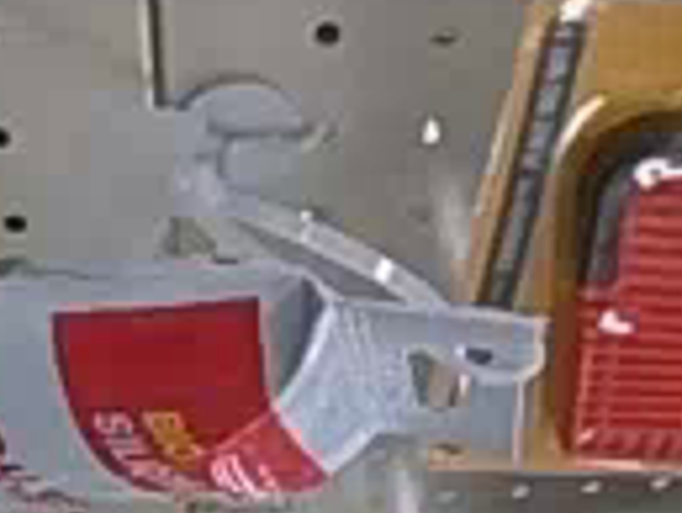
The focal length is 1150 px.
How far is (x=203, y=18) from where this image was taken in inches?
11.02

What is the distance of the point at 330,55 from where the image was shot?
0.953ft

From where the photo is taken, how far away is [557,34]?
212 millimetres

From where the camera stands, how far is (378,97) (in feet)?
0.99

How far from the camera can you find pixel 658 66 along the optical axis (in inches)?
8.57

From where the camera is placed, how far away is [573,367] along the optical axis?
248 mm

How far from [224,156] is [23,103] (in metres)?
0.05

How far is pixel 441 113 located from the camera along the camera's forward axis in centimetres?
30.8

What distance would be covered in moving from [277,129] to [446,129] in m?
0.04

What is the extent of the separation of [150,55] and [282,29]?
0.106ft

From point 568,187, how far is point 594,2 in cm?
3.8

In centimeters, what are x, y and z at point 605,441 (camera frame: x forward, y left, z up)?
(26.1, -6.1, -4.3)

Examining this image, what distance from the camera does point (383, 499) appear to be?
431 mm

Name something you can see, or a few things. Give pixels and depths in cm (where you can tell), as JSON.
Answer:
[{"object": "white hook", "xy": [251, 134], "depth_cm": 30.3}, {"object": "tube", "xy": [92, 388]}]

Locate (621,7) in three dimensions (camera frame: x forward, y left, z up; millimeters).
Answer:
(210, -50, 44)
